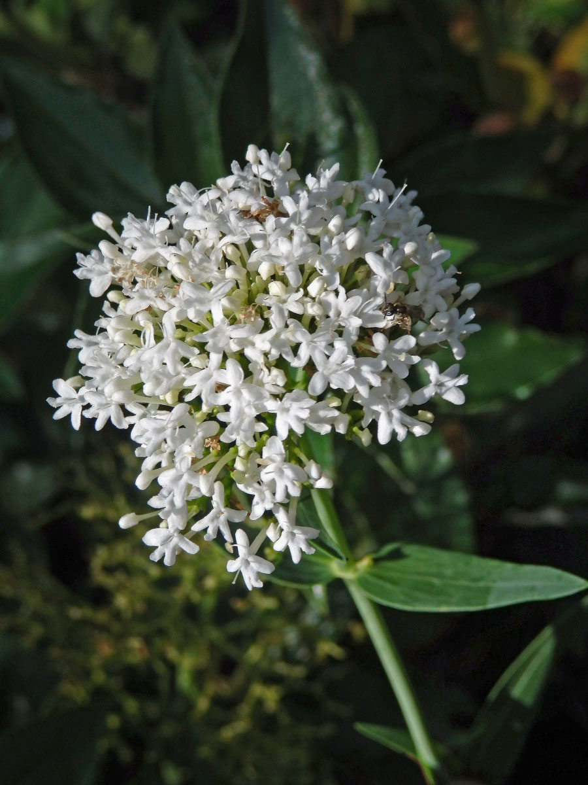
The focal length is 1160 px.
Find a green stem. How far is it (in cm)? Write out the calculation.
Position in the image: (381, 640)
Edges: (315, 489), (432, 778)
Size in the image = √((432 − 315)² + (778 − 489)²) = 312 px
Real size ≈ 4.4 cm
Distance = focal length × real size ÷ size in the image = 1160 × 4.4 ÷ 312 = 16.4 cm
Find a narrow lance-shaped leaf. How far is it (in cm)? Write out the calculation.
Position in the image: (185, 114)
Edges: (176, 25), (197, 187)
Size in the image = √((197 − 176)² + (187 − 25)²) = 163 px
Real size ≈ 3.0 cm
Distance = focal length × real size ÷ size in the image = 1160 × 3.0 ÷ 163 = 21.3 cm
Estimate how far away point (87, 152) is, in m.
0.225
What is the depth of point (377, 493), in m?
0.235
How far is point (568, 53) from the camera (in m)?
0.266
